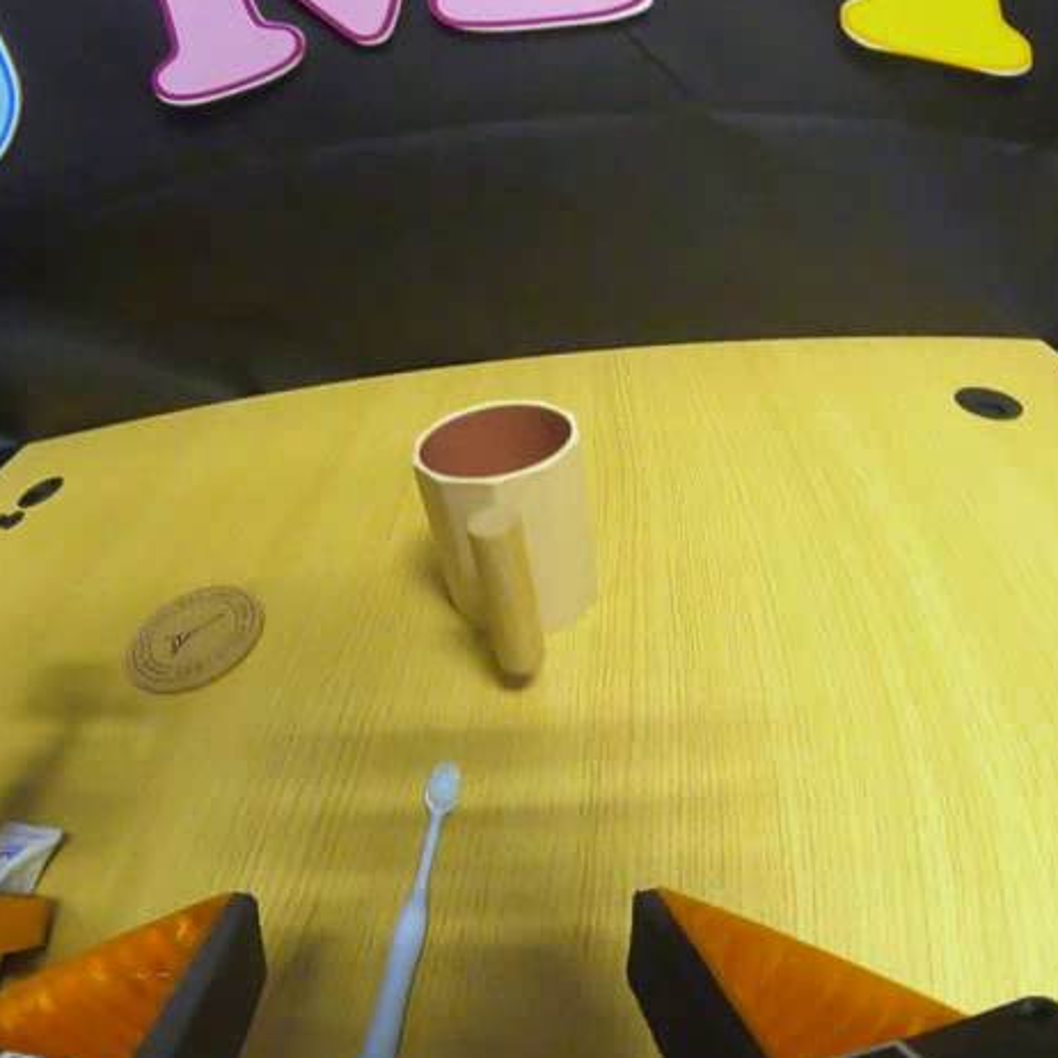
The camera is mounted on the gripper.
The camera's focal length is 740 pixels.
I need the width of the cup.
Answer: Best guess: 7.3 centimeters.
Say which is nearer to the lens: the cup or the round brown cork coaster.
Answer: The cup is the nearer one.
Please give distance of the cup at [477, 447] from the round brown cork coaster at [202, 630].
Answer: My estimate is 20.2 centimeters.
